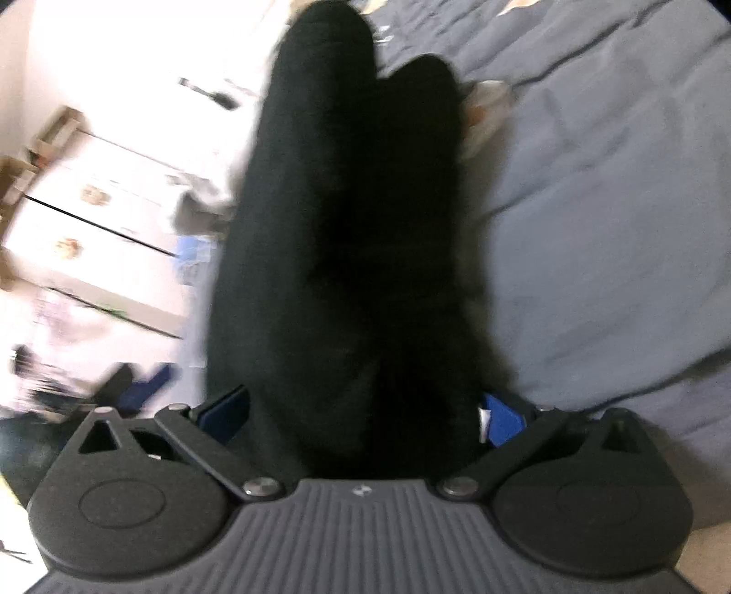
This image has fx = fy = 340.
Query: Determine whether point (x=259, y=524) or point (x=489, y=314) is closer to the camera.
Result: point (x=259, y=524)
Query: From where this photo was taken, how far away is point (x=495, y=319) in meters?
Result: 0.136
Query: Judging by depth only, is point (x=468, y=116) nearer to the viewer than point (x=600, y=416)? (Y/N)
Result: N
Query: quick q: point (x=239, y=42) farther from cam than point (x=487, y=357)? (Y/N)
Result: Y
